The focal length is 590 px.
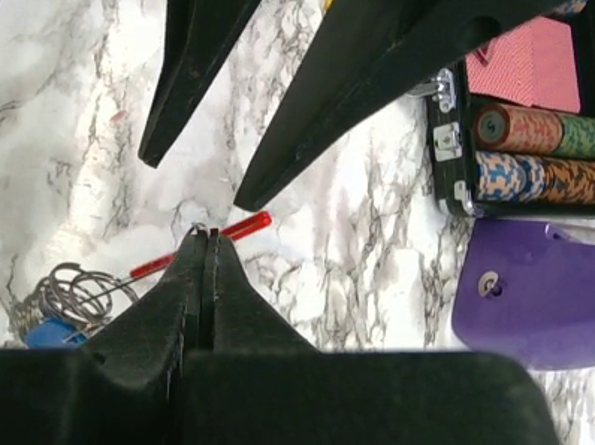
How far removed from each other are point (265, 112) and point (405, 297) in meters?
0.183

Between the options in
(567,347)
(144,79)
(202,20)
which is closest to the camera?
(202,20)

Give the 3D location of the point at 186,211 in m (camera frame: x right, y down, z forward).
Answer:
(-0.073, -0.008, 0.381)

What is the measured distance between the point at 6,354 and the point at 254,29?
41.9 centimetres

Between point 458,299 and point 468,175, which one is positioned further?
point 458,299

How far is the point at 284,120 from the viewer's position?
0.537 feet

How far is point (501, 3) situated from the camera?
11.4cm

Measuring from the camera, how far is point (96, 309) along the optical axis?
0.344 meters

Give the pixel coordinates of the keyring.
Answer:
[248,224]

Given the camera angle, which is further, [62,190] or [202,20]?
[62,190]

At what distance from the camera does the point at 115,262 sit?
1.157ft

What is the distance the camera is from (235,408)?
33mm

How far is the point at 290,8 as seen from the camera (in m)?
0.444

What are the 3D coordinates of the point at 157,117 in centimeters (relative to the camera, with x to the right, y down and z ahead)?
(-3.5, -2.6, 14.3)

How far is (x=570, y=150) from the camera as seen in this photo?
549 millimetres

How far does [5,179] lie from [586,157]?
0.503 m

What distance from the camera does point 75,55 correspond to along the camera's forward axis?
0.348 metres

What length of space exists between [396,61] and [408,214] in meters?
0.366

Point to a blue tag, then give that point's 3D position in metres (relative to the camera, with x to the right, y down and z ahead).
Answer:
(59, 333), at (-0.136, 0.064, 0.328)
